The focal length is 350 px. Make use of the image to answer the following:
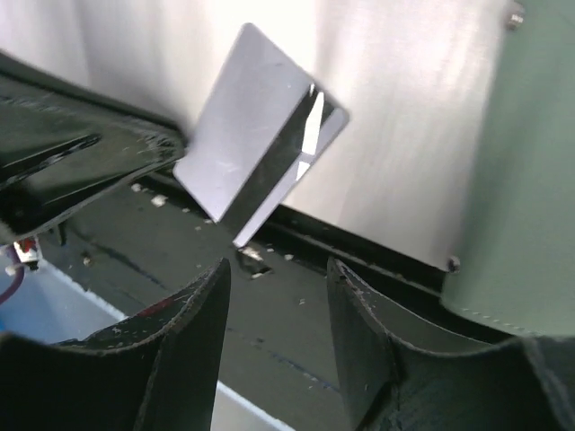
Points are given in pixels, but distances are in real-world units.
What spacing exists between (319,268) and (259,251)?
32 mm

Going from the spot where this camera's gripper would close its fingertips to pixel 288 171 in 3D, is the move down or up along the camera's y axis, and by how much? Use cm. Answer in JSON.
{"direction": "up", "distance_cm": 4.0}

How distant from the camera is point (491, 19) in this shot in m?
0.094

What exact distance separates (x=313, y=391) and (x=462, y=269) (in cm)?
11.2

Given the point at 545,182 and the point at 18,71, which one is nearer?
the point at 545,182

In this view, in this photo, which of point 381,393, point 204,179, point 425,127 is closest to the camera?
point 381,393

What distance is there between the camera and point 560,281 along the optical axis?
99 millimetres

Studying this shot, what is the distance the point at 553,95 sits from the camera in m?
0.086

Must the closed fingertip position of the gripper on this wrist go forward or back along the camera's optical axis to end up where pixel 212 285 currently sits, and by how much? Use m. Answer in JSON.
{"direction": "back", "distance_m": 0.039}

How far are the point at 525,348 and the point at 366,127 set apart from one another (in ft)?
0.326

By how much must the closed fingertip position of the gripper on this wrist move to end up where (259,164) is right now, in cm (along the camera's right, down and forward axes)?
(-0.9, -4.4, 0.5)

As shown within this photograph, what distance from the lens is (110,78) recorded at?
181 mm

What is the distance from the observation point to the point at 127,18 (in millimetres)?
160

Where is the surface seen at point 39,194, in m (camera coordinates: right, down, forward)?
(-0.106, -0.010, 0.149)

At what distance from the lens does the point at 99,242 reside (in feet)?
0.799

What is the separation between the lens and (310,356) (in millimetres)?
176

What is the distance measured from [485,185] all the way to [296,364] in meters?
0.129

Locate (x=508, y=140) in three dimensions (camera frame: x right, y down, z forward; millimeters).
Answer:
(61, -21, 96)

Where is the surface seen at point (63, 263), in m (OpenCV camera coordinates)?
(-0.183, 0.037, 0.285)

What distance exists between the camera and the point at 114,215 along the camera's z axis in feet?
0.734

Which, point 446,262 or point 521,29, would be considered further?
point 446,262

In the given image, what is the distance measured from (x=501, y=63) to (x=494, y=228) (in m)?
0.046

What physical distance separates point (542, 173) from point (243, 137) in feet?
0.353

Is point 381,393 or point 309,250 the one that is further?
point 309,250

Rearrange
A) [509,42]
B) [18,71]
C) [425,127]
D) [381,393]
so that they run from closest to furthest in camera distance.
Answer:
1. [381,393]
2. [509,42]
3. [425,127]
4. [18,71]

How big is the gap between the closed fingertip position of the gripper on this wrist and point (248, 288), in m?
0.042

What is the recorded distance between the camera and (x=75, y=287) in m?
0.296
